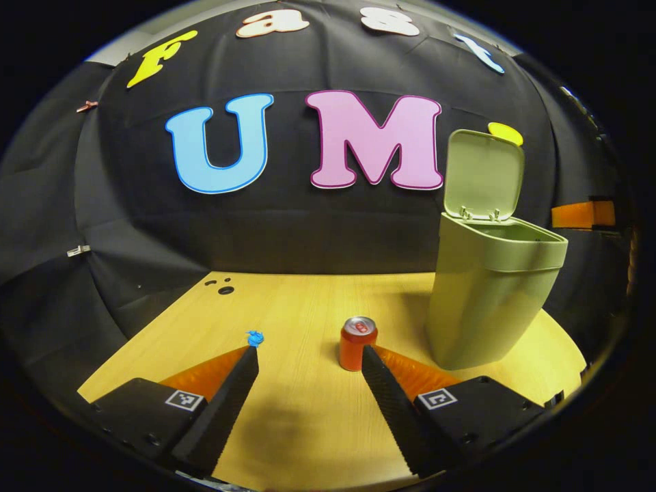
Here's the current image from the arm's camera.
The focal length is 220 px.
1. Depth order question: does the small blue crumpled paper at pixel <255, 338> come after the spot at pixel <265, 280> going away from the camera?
No.
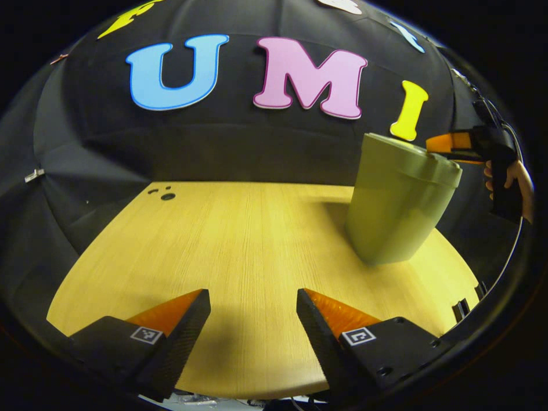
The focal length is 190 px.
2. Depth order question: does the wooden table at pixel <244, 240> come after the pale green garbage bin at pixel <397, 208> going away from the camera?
Yes.
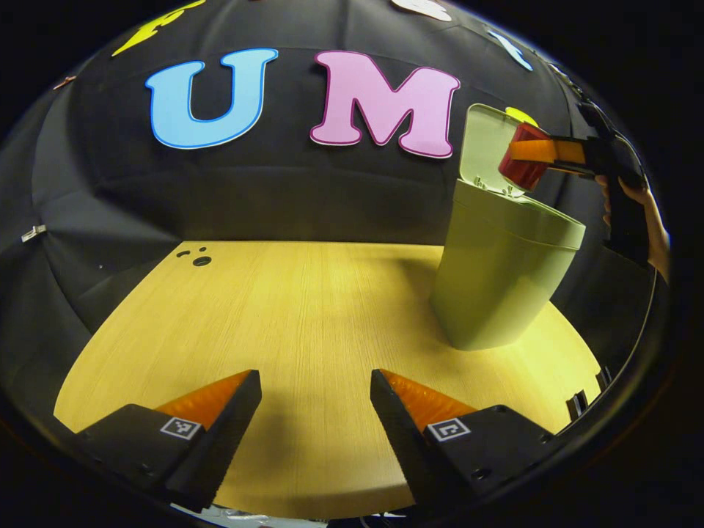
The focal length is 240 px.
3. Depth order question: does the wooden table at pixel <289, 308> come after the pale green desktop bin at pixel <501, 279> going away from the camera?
Yes.
